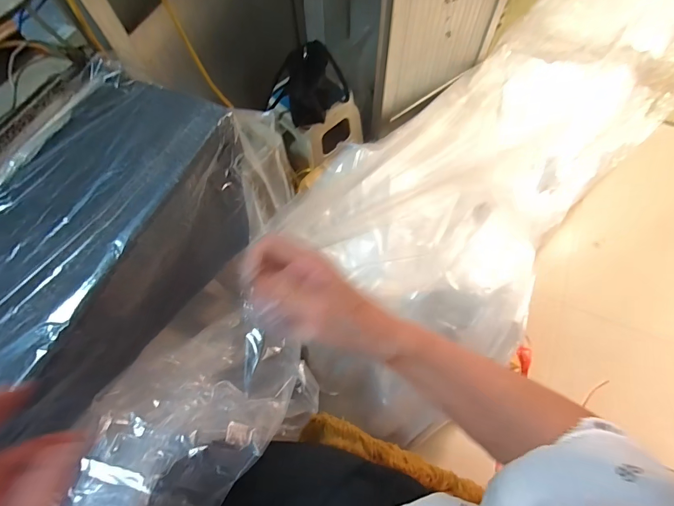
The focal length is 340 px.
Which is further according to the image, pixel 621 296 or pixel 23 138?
pixel 621 296

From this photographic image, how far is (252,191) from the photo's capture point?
54.8 cm

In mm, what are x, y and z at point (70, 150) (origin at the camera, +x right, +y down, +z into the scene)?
(-336, -129, 429)

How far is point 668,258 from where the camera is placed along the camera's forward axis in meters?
1.091

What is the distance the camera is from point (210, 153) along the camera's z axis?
1.454 feet

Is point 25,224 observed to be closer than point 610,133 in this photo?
Yes

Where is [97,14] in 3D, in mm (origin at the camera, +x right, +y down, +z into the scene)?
(-428, -425, 607)

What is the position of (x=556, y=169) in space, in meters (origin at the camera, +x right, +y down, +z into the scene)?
(0.727, -0.277, 1.128)

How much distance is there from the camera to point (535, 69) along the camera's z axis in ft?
4.419

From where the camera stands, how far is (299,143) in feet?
3.665

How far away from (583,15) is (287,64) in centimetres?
186.1

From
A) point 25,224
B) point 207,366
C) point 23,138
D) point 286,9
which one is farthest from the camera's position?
point 286,9

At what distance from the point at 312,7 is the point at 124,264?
1.174 metres

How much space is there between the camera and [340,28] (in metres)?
1.277

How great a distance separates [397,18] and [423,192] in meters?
0.488

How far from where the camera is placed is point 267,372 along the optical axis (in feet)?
1.773

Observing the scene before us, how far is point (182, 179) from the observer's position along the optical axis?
0.416m

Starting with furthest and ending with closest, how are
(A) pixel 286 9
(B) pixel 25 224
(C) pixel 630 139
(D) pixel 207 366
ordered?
(C) pixel 630 139, (A) pixel 286 9, (D) pixel 207 366, (B) pixel 25 224

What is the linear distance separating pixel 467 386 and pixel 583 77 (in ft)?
5.079

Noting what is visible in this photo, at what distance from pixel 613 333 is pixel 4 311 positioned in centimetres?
136.3

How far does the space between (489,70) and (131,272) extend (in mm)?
1426

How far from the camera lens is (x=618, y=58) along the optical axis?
1476 millimetres

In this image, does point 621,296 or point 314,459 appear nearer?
point 314,459
